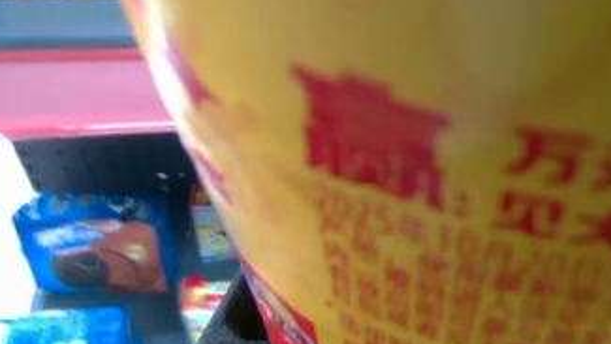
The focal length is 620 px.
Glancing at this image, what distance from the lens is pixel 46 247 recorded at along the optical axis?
0.589 metres

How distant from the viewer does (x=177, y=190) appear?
24.84 inches

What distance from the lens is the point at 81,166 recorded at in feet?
2.002

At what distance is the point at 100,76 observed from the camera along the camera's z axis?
280 mm

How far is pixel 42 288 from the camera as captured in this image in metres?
0.617

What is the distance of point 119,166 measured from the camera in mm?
613
